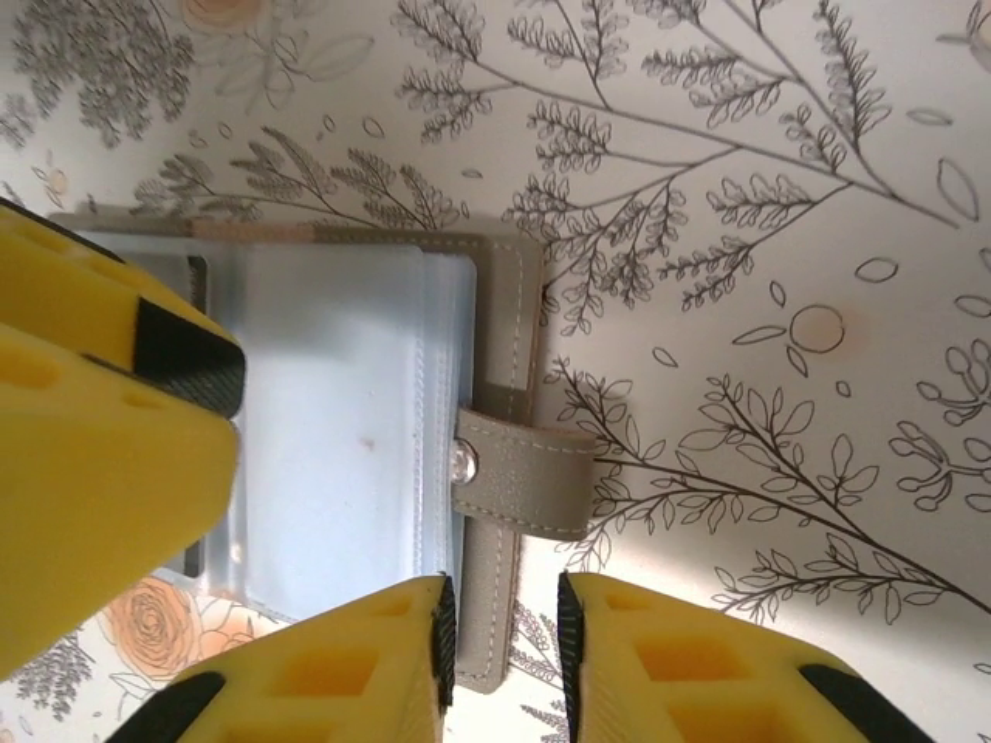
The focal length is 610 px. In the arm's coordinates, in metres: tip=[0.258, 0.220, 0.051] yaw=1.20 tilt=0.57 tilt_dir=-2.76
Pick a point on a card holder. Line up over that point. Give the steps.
Card holder: pixel (524, 483)
Spot straight below the gripper: (563, 546)
Error right in the picture: about -0.007 m
Error up in the picture: about 0.013 m
Picture right, in the arm's axes = (cos(yaw), sin(yaw)) = (cos(1.20), sin(1.20)) = (0.362, 0.932)
Picture up, in the arm's axes = (-sin(yaw), cos(yaw)) = (-0.932, 0.362)
Move = error right * picture right + error up * picture up = -0.007 * (0.362, 0.932) + 0.013 * (-0.932, 0.362) = (-0.015, -0.002) m
Target = tip + move = (0.258, 0.220) + (-0.015, -0.002) = (0.243, 0.218) m
Length of the move = sqrt((-0.015)^2 + (-0.002)^2) = 0.015 m
Already lined up (within 0.02 m)? 0.015 < 0.02, so yes
